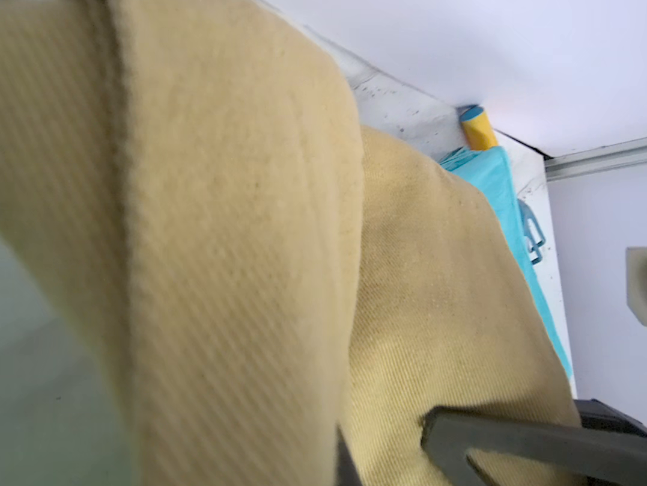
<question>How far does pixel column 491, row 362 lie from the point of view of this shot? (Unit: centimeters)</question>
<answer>I'd estimate 18.0 centimeters.</answer>
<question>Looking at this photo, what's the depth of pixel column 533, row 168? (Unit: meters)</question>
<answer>Pixel column 533, row 168 sits about 0.598 meters away.</answer>
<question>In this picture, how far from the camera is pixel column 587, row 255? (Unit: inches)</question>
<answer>About 26.7 inches from the camera.</answer>
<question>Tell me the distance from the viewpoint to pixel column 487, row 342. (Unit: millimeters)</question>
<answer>Approximately 182 millimeters.</answer>
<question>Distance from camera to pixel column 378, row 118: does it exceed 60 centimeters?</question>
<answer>No</answer>
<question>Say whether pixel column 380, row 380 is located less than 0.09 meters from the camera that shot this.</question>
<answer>No</answer>
